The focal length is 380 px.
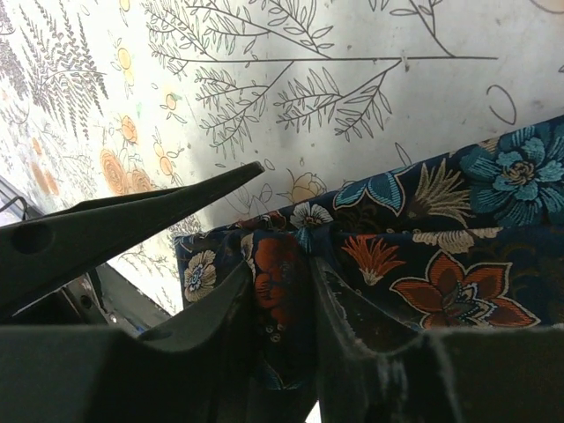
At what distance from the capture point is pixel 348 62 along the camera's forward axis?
0.384 ft

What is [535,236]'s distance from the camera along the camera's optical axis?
90 millimetres

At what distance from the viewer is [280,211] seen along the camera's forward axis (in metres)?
0.149

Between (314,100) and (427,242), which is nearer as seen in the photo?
(427,242)

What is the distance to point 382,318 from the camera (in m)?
0.083

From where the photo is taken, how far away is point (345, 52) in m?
0.117

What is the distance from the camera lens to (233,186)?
0.137 metres

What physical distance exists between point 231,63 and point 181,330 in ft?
0.372

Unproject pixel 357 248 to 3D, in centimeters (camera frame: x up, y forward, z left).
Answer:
(-1.1, 11.9, -2.4)

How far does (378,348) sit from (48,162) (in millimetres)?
415

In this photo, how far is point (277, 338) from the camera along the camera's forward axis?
0.385ft

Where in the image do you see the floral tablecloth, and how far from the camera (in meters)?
(280,79), 0.138 meters

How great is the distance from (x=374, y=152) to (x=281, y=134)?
41 millimetres

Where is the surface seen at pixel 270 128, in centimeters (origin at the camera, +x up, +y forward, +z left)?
(3.3, 15.1, 0.4)

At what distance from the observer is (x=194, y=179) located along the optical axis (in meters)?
0.205

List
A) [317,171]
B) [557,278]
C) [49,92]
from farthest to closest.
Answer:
[49,92] → [317,171] → [557,278]

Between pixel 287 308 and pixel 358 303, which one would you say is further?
pixel 287 308
